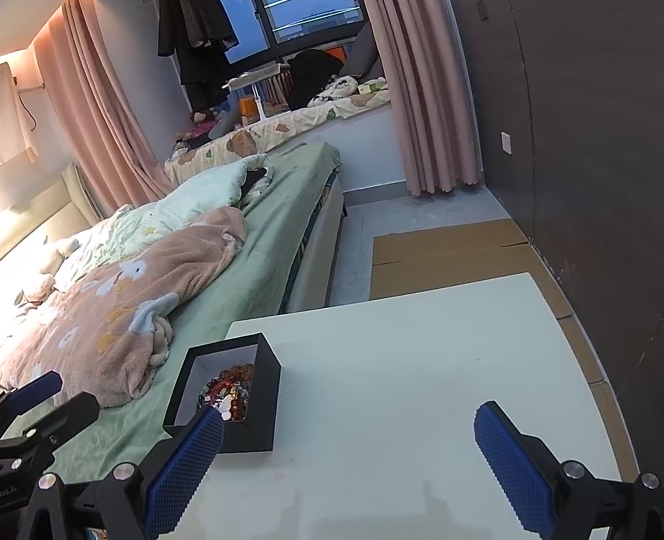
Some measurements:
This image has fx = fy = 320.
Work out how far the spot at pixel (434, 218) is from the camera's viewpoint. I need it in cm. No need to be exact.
152 cm
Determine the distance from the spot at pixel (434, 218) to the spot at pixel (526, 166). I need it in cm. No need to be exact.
58 cm
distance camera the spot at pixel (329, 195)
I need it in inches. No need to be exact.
55 in
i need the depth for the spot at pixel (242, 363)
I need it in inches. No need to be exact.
14 in
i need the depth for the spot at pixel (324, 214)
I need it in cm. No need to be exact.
126 cm
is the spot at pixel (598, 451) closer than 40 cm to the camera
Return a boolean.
true
